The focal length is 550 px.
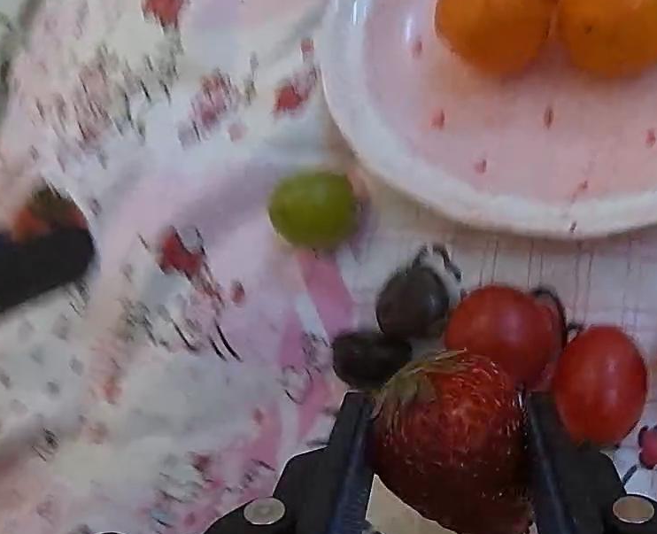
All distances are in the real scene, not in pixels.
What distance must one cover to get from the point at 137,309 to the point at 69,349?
2.37 inches

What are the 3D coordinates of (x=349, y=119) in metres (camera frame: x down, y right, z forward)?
(-0.054, 0.006, 0.197)

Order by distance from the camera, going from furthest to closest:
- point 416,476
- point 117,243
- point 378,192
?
point 117,243
point 378,192
point 416,476

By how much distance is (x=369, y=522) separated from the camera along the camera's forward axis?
6.06 inches

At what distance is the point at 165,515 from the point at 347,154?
6.18 inches

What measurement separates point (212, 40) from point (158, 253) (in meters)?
0.124

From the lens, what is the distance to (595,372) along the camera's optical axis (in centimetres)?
13.3

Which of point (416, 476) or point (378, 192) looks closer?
point (416, 476)

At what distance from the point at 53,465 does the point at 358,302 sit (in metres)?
0.184

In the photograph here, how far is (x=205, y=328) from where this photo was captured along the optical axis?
222mm

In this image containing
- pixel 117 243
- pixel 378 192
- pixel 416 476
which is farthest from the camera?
pixel 117 243

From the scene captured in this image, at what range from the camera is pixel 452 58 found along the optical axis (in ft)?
0.694

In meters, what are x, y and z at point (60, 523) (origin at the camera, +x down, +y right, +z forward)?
(0.115, -0.131, 0.213)

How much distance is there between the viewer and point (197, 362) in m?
0.221

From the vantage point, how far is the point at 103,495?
0.207 meters

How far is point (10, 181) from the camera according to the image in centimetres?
33.9

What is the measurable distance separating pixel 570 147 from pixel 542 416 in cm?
11.6

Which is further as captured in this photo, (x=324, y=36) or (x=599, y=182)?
(x=324, y=36)

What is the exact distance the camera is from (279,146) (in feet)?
0.739

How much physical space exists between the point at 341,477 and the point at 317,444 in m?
0.089

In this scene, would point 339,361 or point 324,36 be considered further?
point 324,36

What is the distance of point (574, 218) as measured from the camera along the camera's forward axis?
0.484 feet

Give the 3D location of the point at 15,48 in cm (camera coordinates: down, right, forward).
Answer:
(-92.0, -142.3, 197.0)
